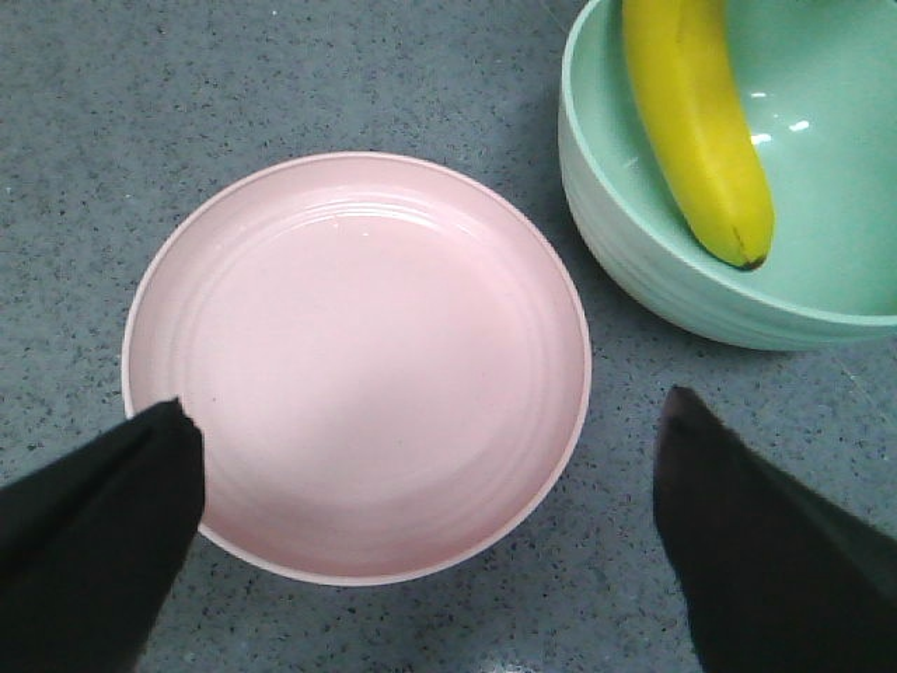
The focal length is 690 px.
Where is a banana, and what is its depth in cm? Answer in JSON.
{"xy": [674, 38], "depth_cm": 29.9}
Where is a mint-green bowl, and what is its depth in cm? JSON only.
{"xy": [815, 63], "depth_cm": 35.2}
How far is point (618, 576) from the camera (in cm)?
28.9
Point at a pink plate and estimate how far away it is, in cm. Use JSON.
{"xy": [366, 330], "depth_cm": 32.0}
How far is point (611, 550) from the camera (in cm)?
29.3
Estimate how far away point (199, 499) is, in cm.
9.8
